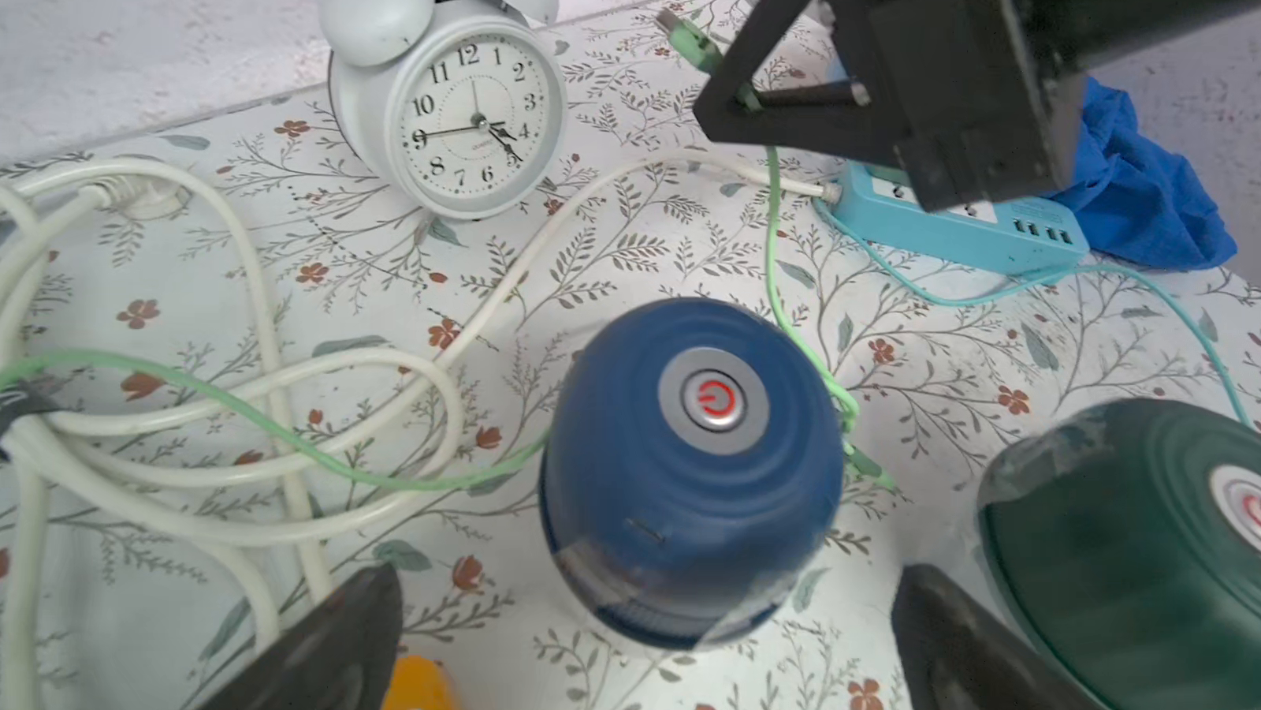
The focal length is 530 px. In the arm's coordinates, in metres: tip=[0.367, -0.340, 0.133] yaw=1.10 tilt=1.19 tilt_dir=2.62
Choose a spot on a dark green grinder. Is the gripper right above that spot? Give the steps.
Dark green grinder: at (1185, 587)
Spot straight below the gripper: (617, 690)
Error right in the image ≈ 0.138 m
Error up in the image ≈ 0.012 m
Image right, in the arm's axes = (cos(yaw), sin(yaw)) = (cos(1.10), sin(1.10)) = (0.454, 0.891)
Image up, in the arm's axes = (-sin(yaw), cos(yaw)) = (-0.891, 0.454)
Move = error right × image right + error up × image up = 0.138 × (0.454, 0.891) + 0.012 × (-0.891, 0.454) = (0.052, 0.128) m
Goal = tip + move = (0.367, -0.340) + (0.052, 0.128) = (0.419, -0.212) m
Length of the move = √(0.052² + 0.128²) = 0.138 m
Lined up (within 0.02 m)? 0.138 ≥ 0.02, so no
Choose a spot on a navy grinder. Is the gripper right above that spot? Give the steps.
Navy grinder: at (691, 472)
Spot straight below the gripper: (617, 690)
Error right in the image ≈ 0.008 m
Error up in the image ≈ 0.028 m
Image right, in the arm's axes = (cos(yaw), sin(yaw)) = (cos(1.10), sin(1.10)) = (0.454, 0.891)
Image up, in the arm's axes = (-sin(yaw), cos(yaw)) = (-0.891, 0.454)
Move = error right × image right + error up × image up = 0.008 × (0.454, 0.891) + 0.028 × (-0.891, 0.454) = (-0.021, 0.020) m
Goal = tip + move = (0.367, -0.340) + (-0.021, 0.020) = (0.346, -0.320) m
Length of the move = √((-0.021)² + 0.020²) = 0.029 m
Lined up (within 0.02 m)? 0.029 ≥ 0.02, so no
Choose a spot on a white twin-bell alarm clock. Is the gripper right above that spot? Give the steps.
White twin-bell alarm clock: at (448, 95)
Spot straight below the gripper: (617, 690)
Error right in the image ≈ -0.094 m
Error up in the image ≈ 0.197 m
Image right, in the arm's axes = (cos(yaw), sin(yaw)) = (cos(1.10), sin(1.10)) = (0.454, 0.891)
Image up, in the arm's axes = (-sin(yaw), cos(yaw)) = (-0.891, 0.454)
Move = error right × image right + error up × image up = -0.094 × (0.454, 0.891) + 0.197 × (-0.891, 0.454) = (-0.218, 0.006) m
Goal = tip + move = (0.367, -0.340) + (-0.218, 0.006) = (0.149, -0.334) m
Length of the move = √((-0.218)² + 0.006²) = 0.218 m
Lined up (within 0.02 m)? 0.218 ≥ 0.02, so no
